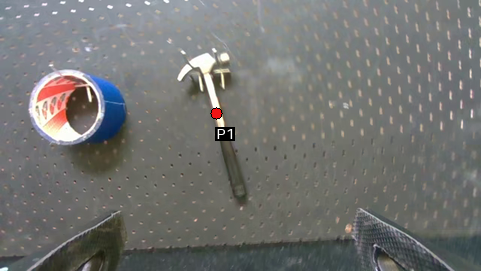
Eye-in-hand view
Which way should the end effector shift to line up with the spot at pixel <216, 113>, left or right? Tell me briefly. For the spot at pixel <216, 113>, it's left.
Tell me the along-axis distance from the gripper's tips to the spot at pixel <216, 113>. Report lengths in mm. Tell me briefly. Around 233mm forward.
